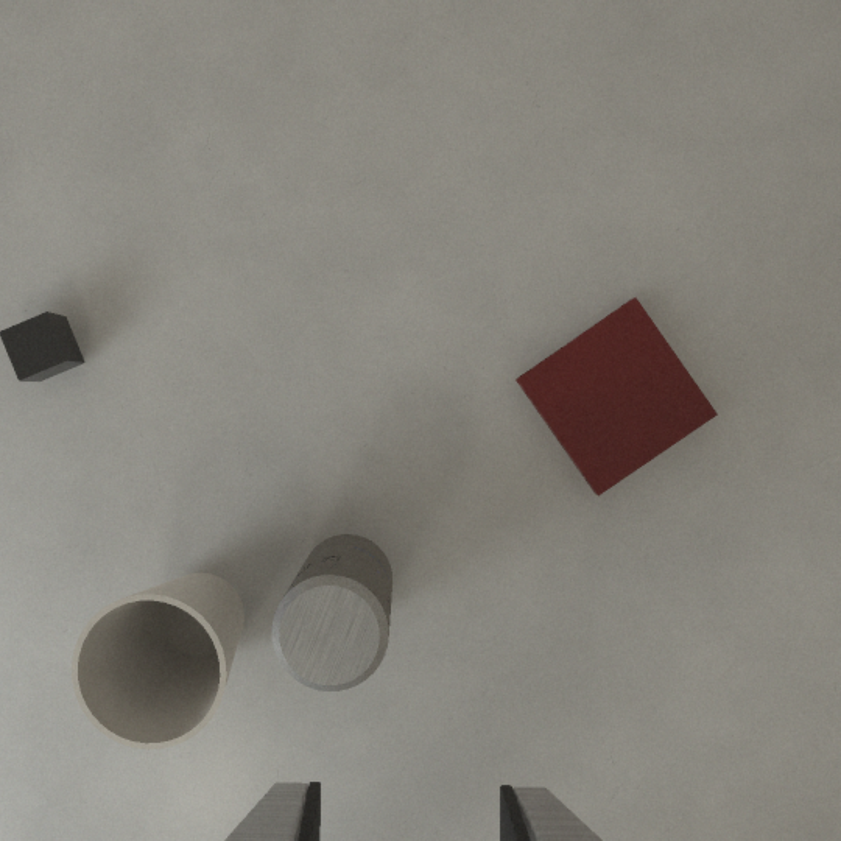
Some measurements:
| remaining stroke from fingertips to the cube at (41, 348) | 37 centimeters. |
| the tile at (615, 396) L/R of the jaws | Right. |
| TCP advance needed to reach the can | 26 centimeters. |
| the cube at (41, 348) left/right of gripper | Left. |
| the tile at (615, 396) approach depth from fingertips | 38 centimeters. |
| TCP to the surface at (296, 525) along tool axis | 39 centimeters. |
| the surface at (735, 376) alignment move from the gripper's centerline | Right: 20 centimeters, then up: 9 centimeters. |
